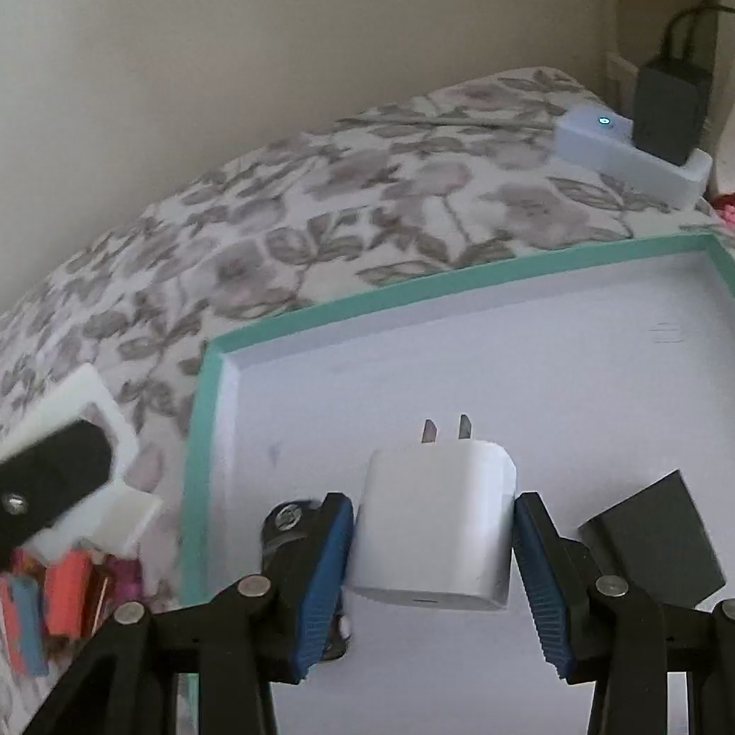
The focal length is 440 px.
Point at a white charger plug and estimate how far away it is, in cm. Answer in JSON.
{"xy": [434, 528], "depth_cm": 10.3}
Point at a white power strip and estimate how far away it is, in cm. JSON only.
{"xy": [625, 153], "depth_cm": 24.8}
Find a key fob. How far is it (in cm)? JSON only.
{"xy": [285, 525], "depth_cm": 17.8}
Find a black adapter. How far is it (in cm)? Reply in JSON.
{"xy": [653, 556], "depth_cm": 13.3}
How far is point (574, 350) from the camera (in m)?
0.211
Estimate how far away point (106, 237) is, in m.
0.413
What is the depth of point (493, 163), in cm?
30.0
